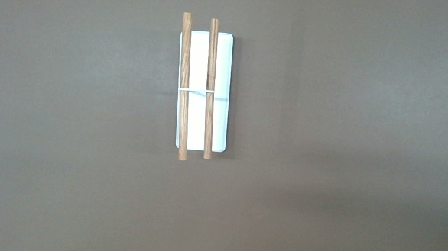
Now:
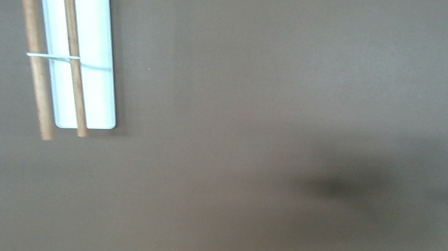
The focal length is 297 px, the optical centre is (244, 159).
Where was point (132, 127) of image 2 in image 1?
[239, 151]
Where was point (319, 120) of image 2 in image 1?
[413, 156]
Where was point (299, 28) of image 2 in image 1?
[401, 69]
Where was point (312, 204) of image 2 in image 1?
[400, 236]
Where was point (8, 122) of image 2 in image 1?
[137, 141]
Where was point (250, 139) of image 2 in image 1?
[345, 170]
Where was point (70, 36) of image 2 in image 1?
[210, 73]
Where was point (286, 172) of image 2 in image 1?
[377, 203]
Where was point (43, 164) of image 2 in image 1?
[160, 178]
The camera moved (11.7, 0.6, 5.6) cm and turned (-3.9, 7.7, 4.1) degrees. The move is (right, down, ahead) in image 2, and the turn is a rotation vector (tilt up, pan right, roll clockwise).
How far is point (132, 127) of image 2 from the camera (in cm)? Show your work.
In image 1: (239, 151)
Lens distortion: small
Without the rotation = (239, 151) rotated by (3.9, -7.7, -4.1) degrees = (197, 132)
Disparity in x = 197 − 132 = 65 px
Pixels from centre = 197 − 244 = -47 px
Depth = (focal length × move right − pixels from centre × move ahead) / disparity = (297 × 11.7 − (-47) × 5.6) / 65 = (3474.9 − (-263.2)) / 65 = 3738.1 / 65 = 57.5 cm
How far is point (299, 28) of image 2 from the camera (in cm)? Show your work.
In image 1: (401, 69)
Lens distortion: small
Without the rotation = (401, 69) rotated by (3.9, -7.7, -4.1) degrees = (349, 43)
Disparity in x = 349 − 299 = 50 px
Pixels from centre = 349 − 244 = 105 px
Depth = (focal length × move right − pixels from centre × move ahead) / disparity = (297 × 11.7 − 105 × 5.6) / 50 = (3474.9 − 588) / 50 = 2886.9 / 50 = 57.7 cm
